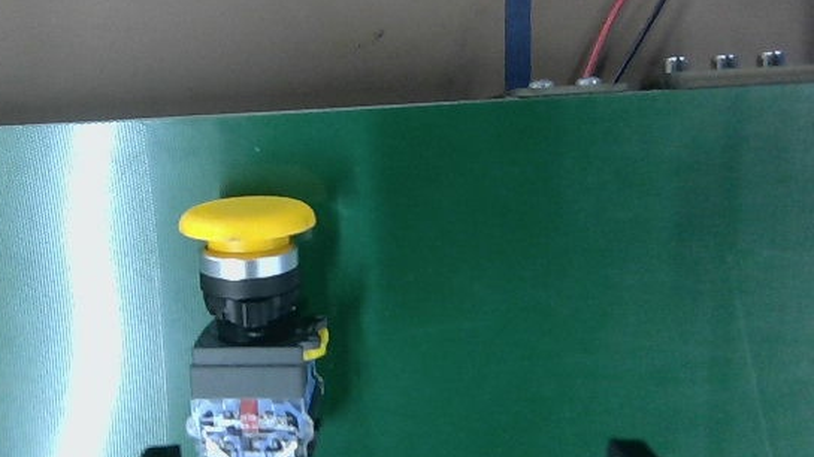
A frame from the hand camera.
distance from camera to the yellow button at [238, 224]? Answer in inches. 7.9
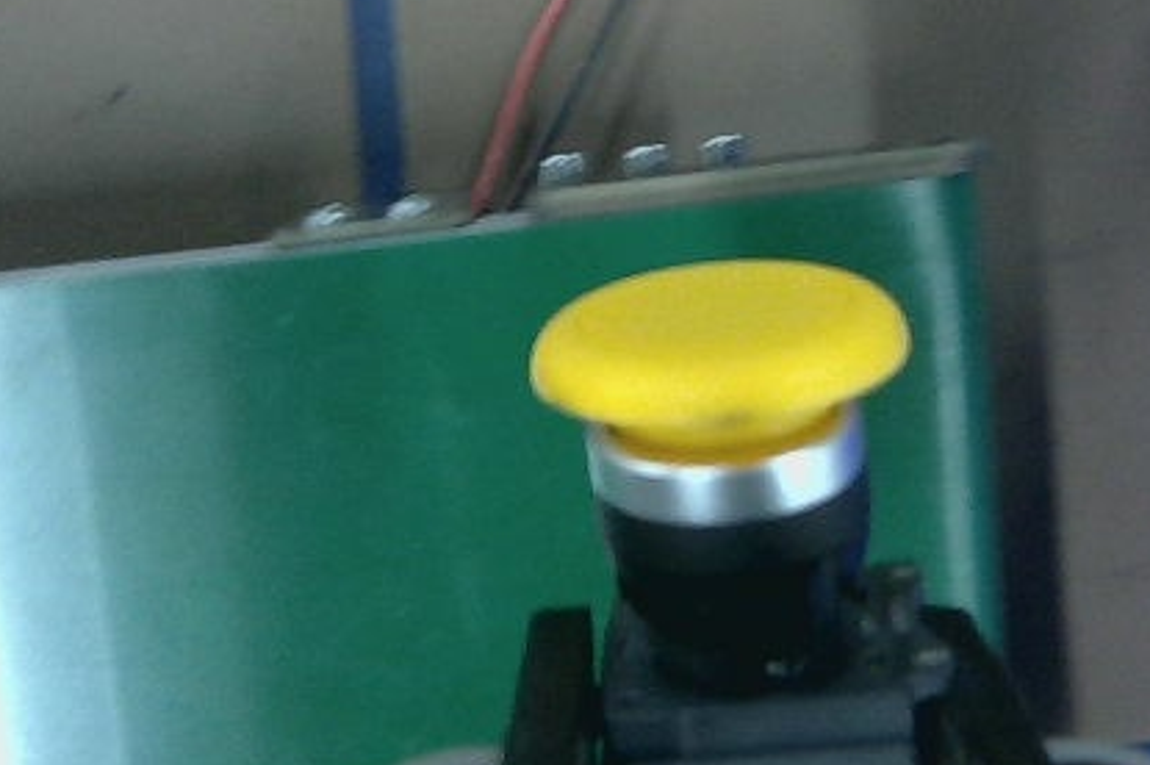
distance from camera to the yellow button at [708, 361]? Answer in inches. 5.3
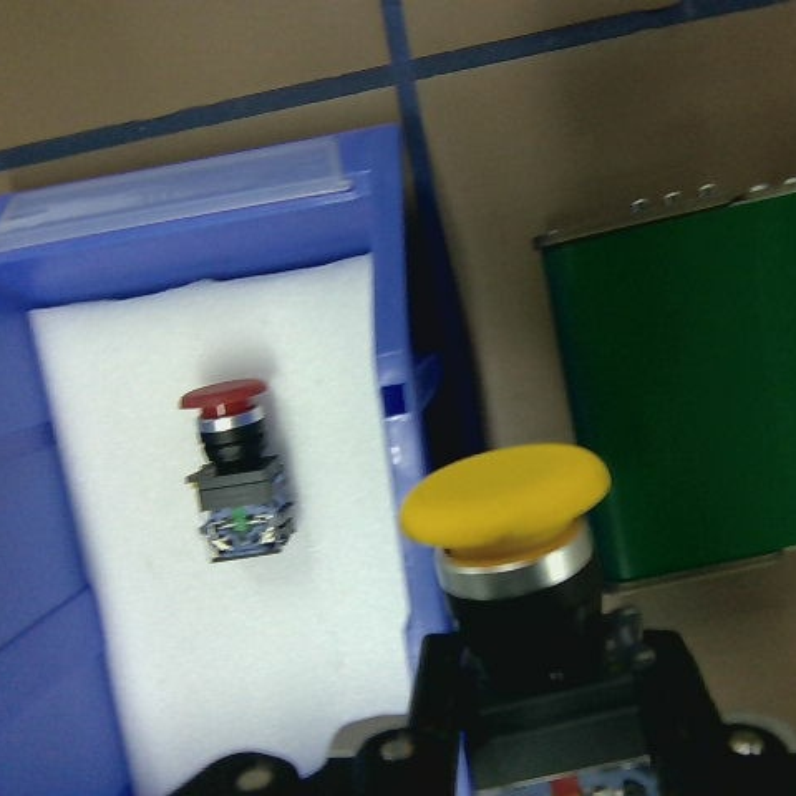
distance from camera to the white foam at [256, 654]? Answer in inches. 15.5
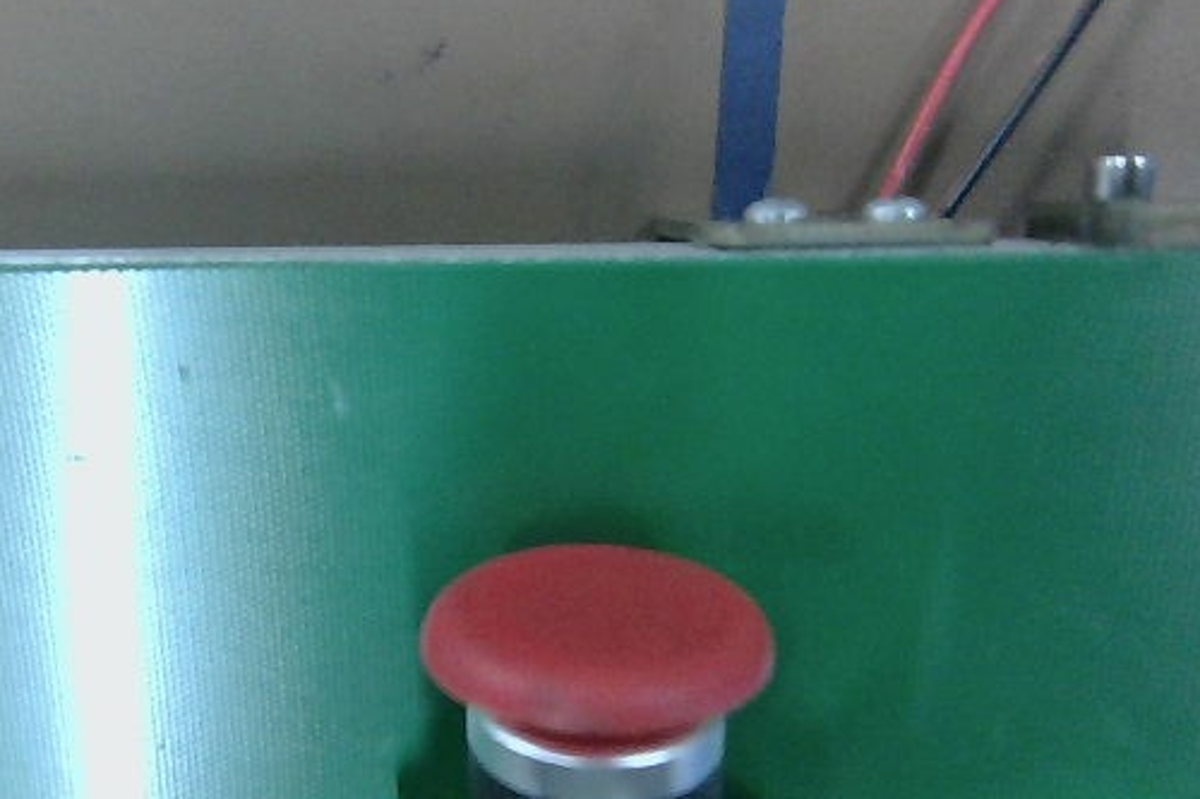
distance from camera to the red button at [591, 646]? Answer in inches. 4.8
